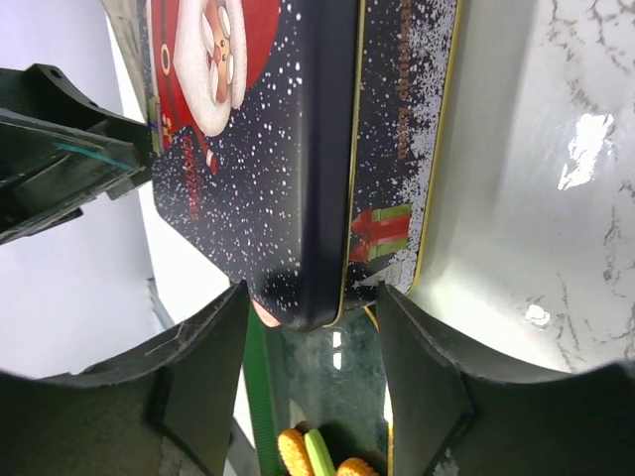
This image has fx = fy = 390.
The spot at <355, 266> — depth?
Around 5.2 in.
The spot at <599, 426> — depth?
Around 1.4 in.
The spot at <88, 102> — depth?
Around 10.4 in.
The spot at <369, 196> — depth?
Around 4.9 in.
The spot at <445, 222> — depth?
Around 6.1 in.
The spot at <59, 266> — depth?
Around 27.5 in.
